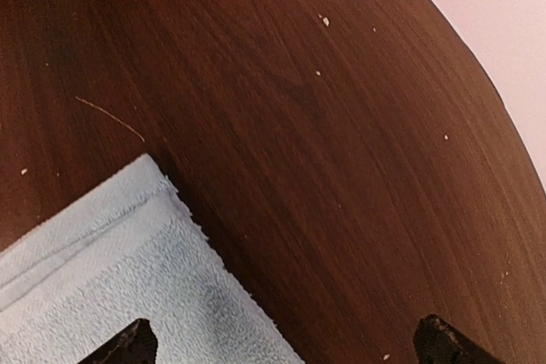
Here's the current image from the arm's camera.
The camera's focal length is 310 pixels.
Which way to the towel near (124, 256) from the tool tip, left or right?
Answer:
Left.
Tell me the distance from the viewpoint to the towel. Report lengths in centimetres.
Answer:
Around 12.8 centimeters.
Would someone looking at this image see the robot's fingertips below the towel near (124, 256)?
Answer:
Yes.
